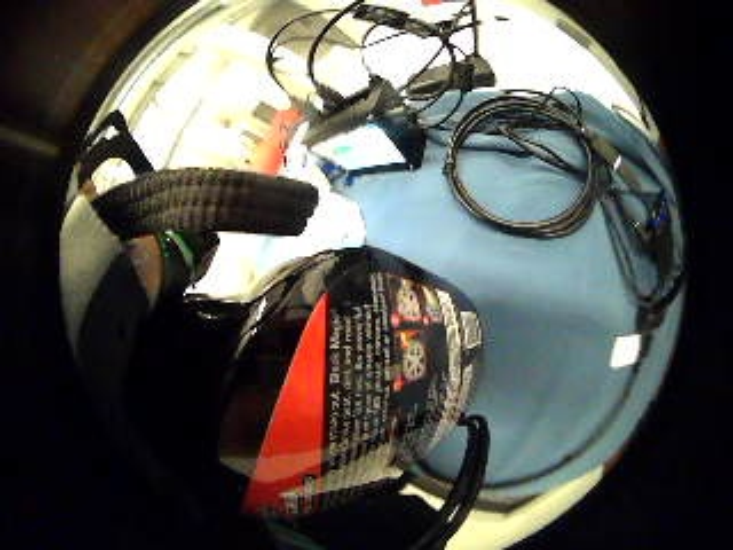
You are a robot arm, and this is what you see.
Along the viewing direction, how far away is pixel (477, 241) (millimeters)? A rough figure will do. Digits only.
132
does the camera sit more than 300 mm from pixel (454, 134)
No.
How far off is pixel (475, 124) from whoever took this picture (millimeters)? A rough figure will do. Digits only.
128
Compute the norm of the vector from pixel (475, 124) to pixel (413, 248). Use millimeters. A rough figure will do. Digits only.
151
